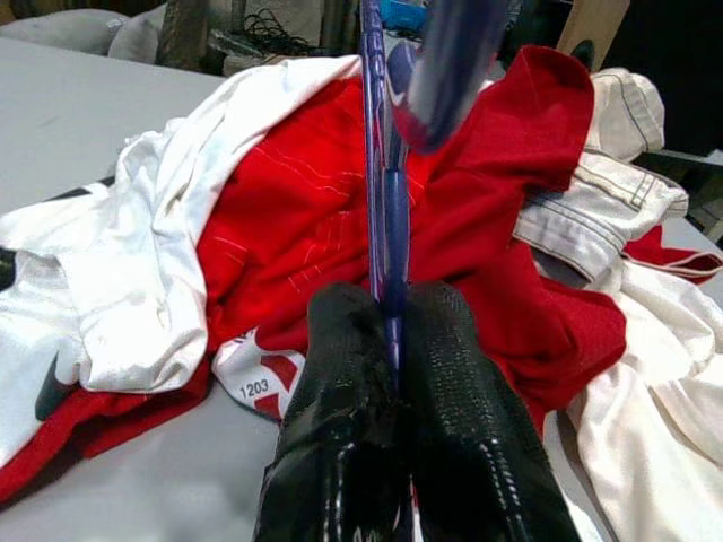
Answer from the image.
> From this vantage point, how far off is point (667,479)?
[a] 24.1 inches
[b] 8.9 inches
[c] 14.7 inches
[b]
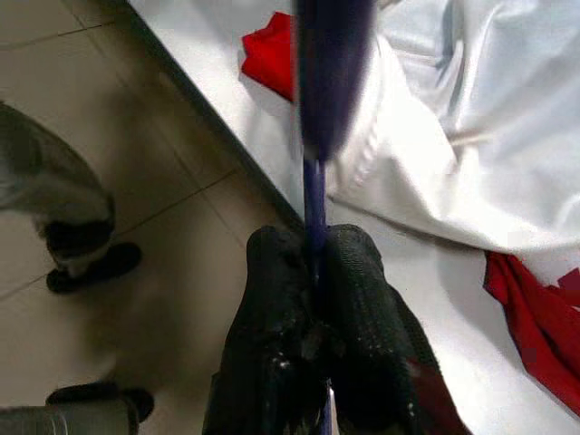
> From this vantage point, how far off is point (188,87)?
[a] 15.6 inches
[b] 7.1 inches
[b]
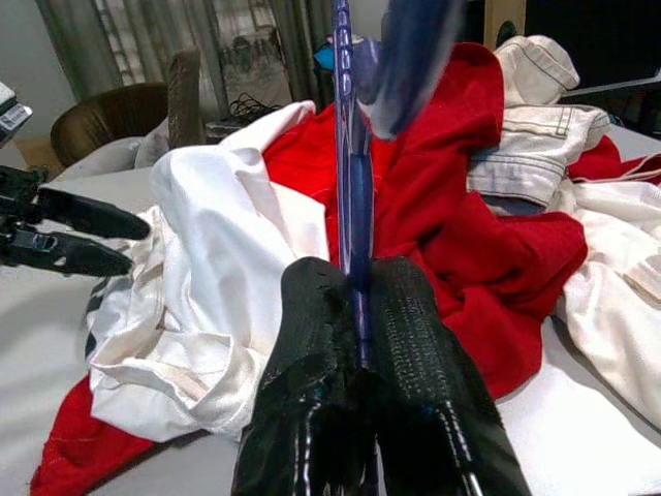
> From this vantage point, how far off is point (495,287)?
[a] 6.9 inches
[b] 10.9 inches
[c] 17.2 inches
[b]
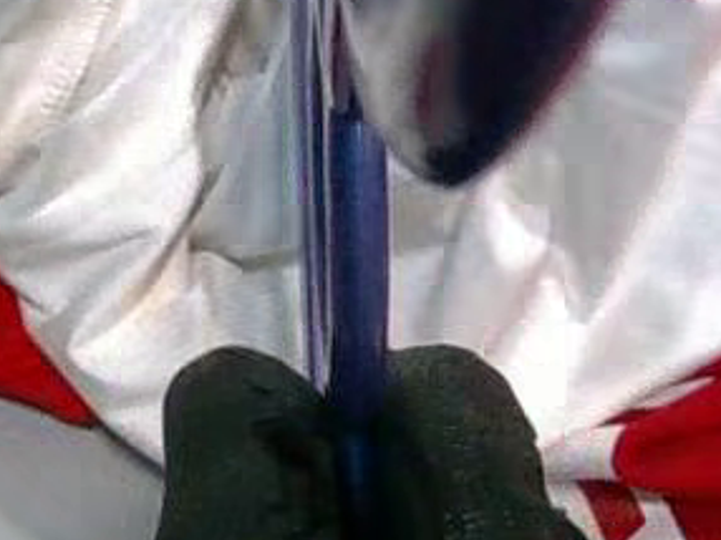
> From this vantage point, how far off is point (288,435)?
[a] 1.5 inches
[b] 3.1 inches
[b]
